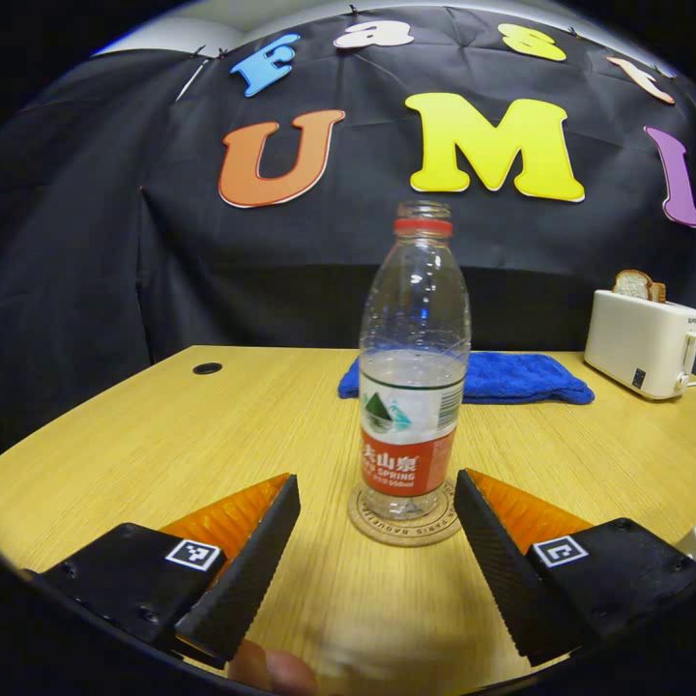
### Which one is closer to the lens, the round coaster or the white toaster, in this image?
the round coaster

### Tell me the width of the bottle at pixel x=415, y=317 in the real world.
roughly 0.051 metres

### What's the camera depth reading for the bottle at pixel x=415, y=317?
roughly 0.131 metres

### what is distance of the blue cloth to the camera
roughly 0.361 metres

